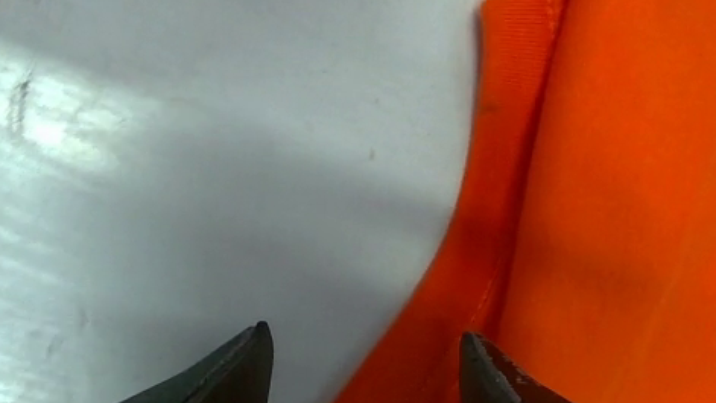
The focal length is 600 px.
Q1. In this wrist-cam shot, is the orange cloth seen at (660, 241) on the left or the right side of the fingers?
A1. right

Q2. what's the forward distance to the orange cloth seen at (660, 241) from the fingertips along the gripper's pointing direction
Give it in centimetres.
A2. 3.5 centimetres

